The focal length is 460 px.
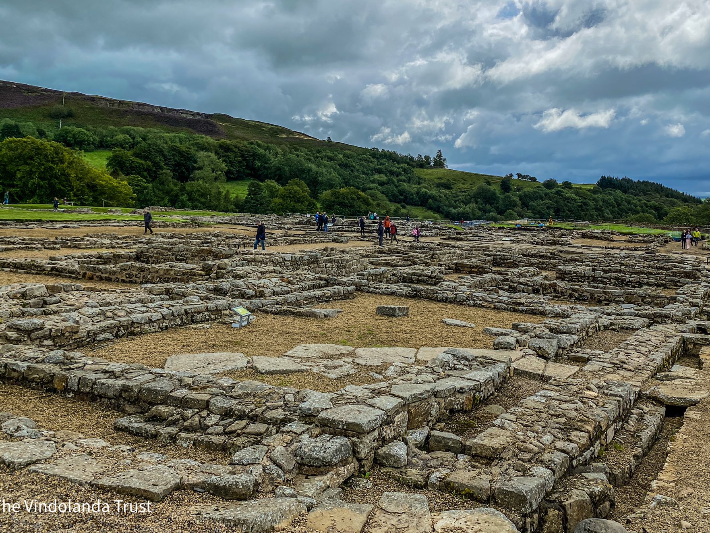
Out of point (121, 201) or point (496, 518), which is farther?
point (121, 201)

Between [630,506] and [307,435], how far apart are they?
10.1 feet

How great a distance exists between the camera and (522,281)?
1631cm

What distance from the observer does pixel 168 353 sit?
24.6 feet

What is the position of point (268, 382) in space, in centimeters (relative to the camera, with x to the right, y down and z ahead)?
(-118, 158, 624)

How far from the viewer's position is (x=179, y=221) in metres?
42.2

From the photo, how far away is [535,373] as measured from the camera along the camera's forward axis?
7192 millimetres

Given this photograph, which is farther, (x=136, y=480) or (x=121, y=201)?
(x=121, y=201)

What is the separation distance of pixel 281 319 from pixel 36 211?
43.3 meters

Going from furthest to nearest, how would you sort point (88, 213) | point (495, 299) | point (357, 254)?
point (88, 213) > point (357, 254) > point (495, 299)

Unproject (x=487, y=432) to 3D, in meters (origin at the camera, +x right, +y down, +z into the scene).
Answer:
(1.41, 1.77, 4.86)

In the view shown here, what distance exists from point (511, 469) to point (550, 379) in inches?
124

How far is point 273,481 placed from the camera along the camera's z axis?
12.8 feet

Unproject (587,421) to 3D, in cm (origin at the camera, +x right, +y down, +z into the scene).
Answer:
(260, 173, 509)

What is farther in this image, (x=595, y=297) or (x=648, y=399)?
(x=595, y=297)

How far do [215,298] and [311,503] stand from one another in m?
7.99

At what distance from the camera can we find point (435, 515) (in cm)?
360

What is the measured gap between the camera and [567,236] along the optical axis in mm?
45032

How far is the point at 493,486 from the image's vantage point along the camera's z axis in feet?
12.9

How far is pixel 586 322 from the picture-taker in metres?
10.1

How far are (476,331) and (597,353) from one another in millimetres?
2452

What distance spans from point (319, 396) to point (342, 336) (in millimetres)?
3875

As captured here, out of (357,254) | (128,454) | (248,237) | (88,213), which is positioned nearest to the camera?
(128,454)
